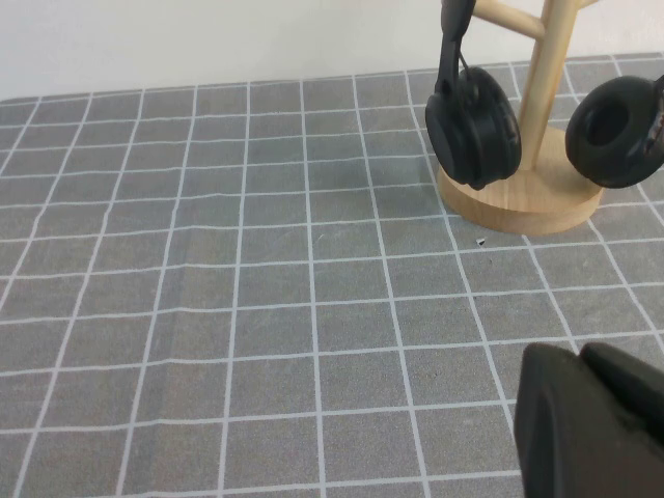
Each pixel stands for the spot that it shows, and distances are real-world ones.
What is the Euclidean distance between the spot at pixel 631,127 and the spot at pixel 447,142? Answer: 10.4 cm
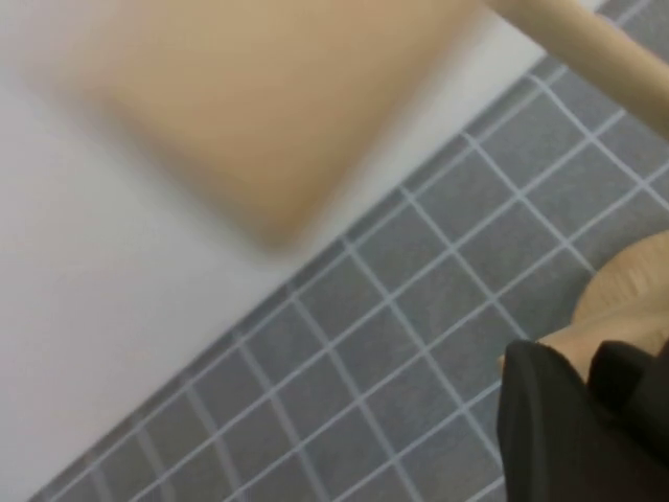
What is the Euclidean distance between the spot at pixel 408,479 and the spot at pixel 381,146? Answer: 18.6 cm
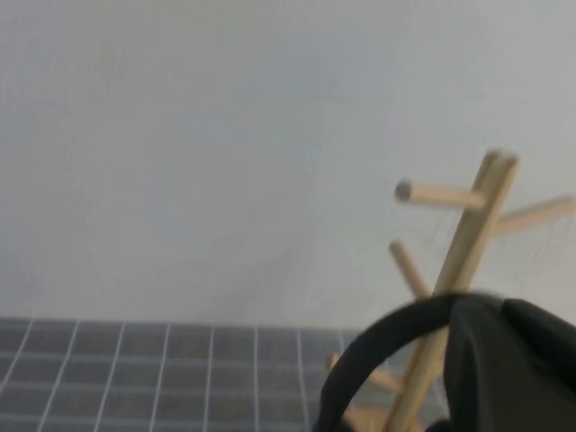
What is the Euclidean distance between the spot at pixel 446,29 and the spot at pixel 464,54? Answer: 2.8 cm
